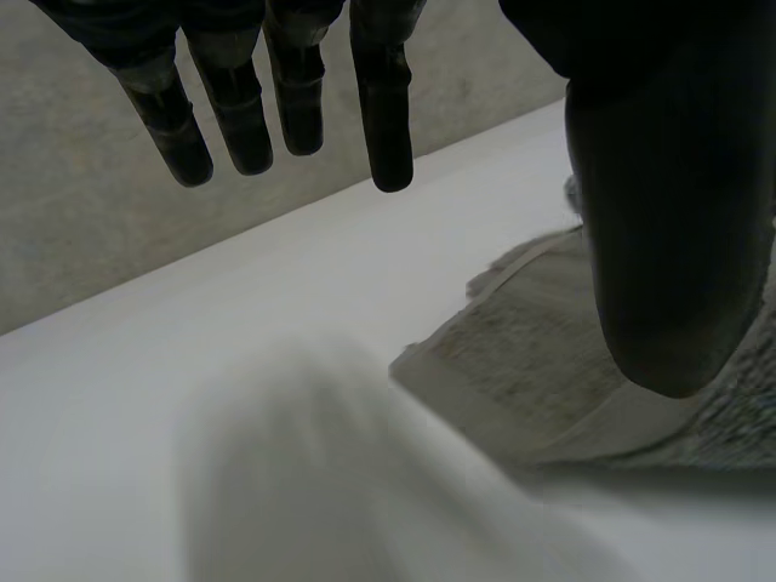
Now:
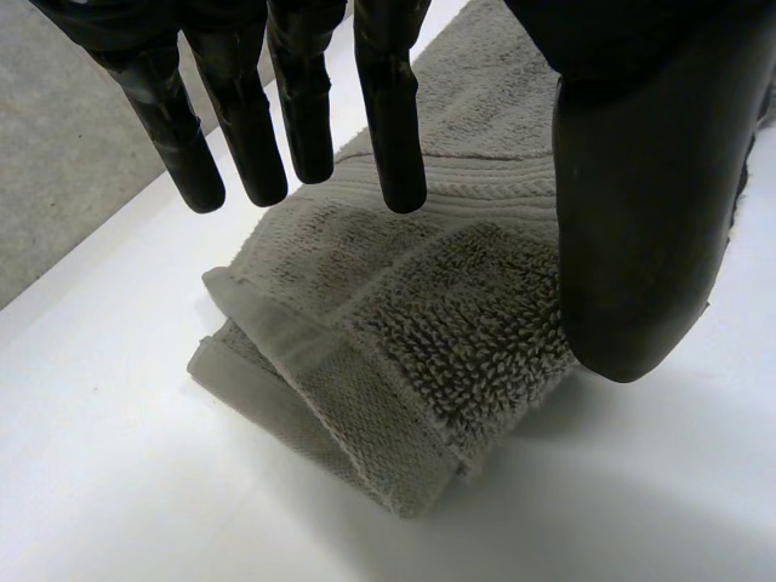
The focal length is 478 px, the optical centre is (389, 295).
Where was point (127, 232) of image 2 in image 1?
[302, 231]
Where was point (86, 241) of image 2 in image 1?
[259, 229]
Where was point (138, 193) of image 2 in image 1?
[313, 202]
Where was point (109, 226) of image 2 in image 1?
[283, 221]
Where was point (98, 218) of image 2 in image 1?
[273, 213]
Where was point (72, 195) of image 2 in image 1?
[261, 186]
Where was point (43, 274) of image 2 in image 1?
[212, 244]
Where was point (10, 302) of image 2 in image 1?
[178, 259]
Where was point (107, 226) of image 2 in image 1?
[281, 221]
